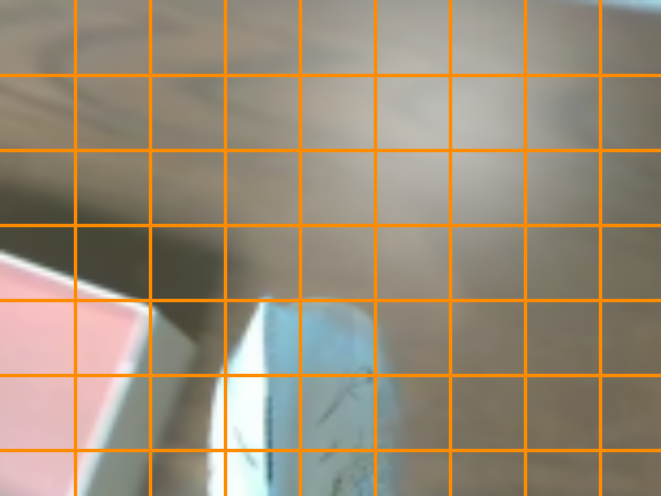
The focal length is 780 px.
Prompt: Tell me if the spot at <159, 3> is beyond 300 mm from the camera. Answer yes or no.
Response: Yes.

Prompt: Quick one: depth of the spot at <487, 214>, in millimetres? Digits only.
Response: 463

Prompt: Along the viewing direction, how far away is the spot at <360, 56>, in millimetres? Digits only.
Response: 502

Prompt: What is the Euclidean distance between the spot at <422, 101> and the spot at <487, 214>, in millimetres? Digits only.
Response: 82

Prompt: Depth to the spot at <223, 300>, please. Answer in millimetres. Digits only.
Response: 457

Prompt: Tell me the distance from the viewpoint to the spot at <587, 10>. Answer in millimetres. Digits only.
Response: 500

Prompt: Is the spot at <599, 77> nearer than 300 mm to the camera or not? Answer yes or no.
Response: No.

